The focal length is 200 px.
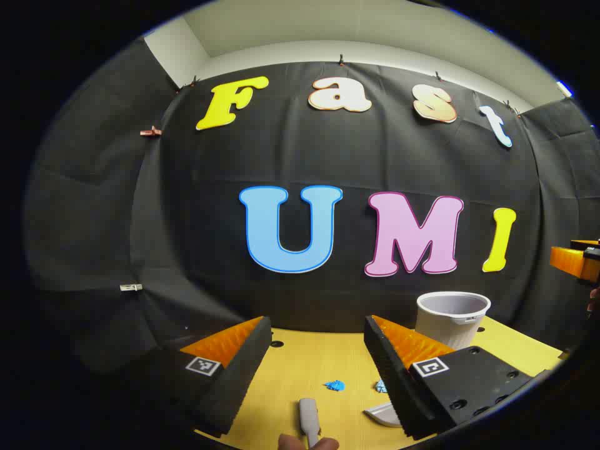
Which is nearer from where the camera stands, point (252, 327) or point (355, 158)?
point (252, 327)

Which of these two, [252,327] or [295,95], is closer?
[252,327]

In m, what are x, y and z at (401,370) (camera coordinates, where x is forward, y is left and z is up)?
(0.060, -0.045, -0.077)

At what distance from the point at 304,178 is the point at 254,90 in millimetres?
585

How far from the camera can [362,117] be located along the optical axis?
25.01 inches

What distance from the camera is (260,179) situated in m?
0.645

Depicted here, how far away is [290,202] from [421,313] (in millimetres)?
533

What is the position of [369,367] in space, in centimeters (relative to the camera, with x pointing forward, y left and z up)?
(45.1, -20.7, -51.7)

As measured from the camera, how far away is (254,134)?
2.192 feet

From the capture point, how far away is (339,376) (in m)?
0.425

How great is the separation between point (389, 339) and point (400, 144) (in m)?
0.719

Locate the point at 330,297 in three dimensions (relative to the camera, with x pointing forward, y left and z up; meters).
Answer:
(0.613, -0.098, -0.270)

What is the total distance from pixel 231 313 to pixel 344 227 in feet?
1.935

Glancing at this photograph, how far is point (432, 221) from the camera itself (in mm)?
558

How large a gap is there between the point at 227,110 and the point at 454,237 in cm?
107.4

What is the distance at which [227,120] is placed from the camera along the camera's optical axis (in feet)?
2.278

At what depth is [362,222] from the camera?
1.952 ft

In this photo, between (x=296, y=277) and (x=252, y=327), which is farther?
(x=296, y=277)

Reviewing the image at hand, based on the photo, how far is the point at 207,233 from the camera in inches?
26.23

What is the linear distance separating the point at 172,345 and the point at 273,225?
75.3 centimetres

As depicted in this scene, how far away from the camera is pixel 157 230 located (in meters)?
0.645
